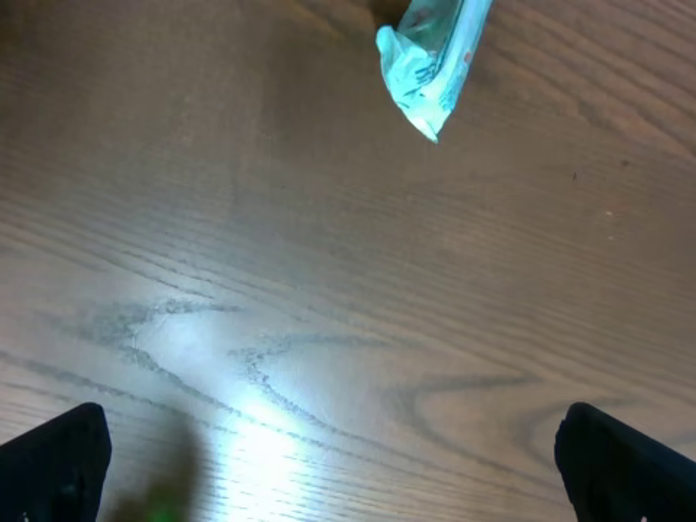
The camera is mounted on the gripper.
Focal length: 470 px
3D distance between the point at x=321, y=408 and the point at x=280, y=142	182mm
more distant of the point at x=225, y=51 / the point at x=321, y=408	the point at x=321, y=408
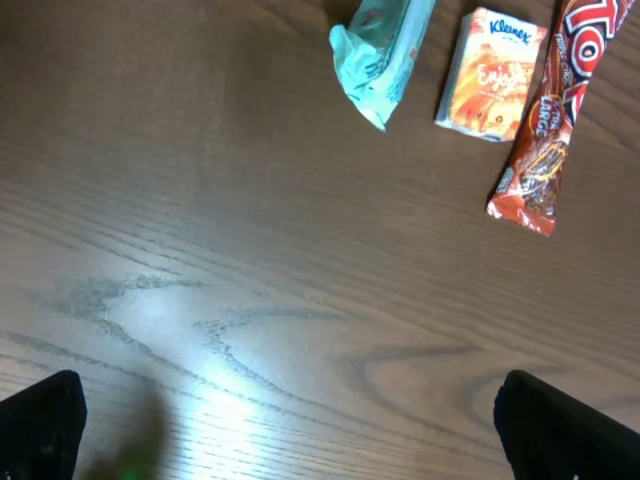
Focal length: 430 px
3D distance between the point at x=155, y=96 and the point at x=590, y=440	286mm
more distant of the point at x=590, y=440 / the point at x=239, y=32	the point at x=239, y=32
